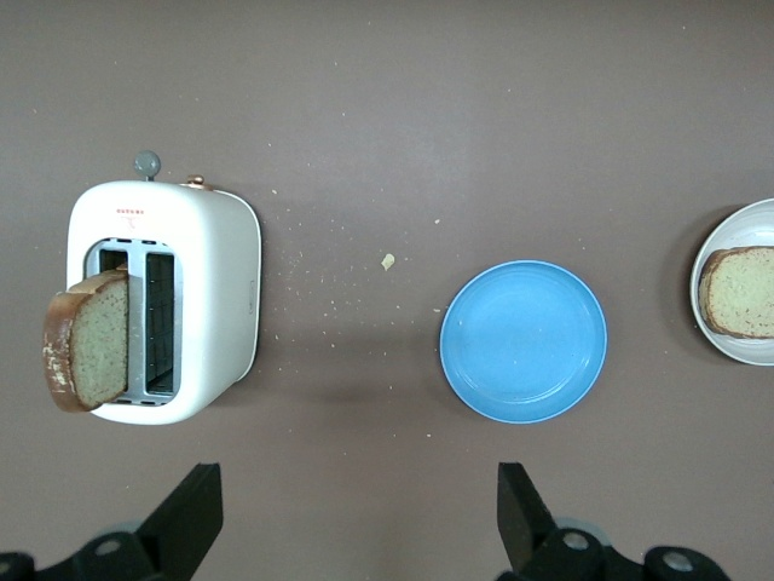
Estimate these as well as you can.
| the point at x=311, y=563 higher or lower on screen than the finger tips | lower |
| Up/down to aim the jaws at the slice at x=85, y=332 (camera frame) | up |
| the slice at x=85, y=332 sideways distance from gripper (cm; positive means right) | -23 |
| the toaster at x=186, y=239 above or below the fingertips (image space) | above |
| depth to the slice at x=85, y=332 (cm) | 36 |
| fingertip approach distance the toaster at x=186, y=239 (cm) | 25 |
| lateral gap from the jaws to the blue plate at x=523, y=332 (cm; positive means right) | 17 |
